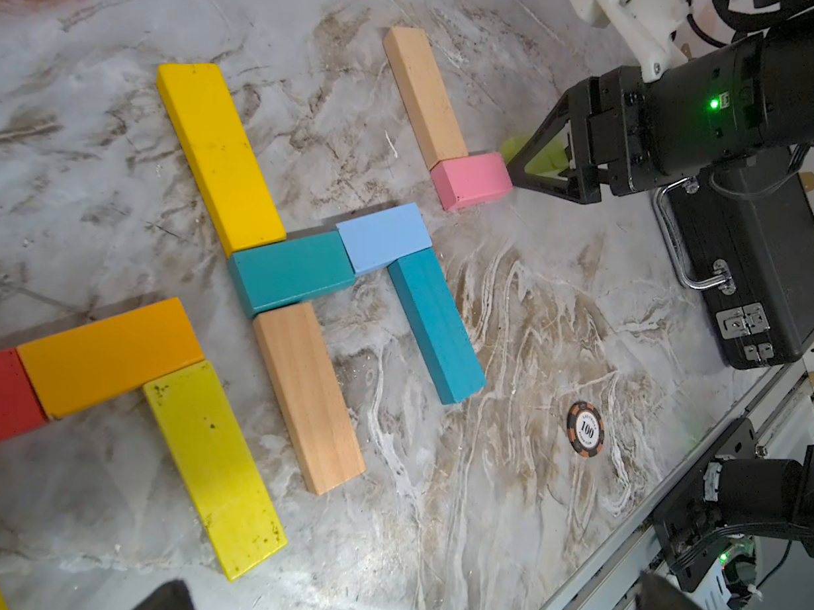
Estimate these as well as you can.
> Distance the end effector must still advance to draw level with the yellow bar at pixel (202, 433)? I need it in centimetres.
about 9.8 centimeters
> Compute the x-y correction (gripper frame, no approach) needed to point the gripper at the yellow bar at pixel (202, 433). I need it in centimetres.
left 9.3 centimeters, down 3.2 centimeters
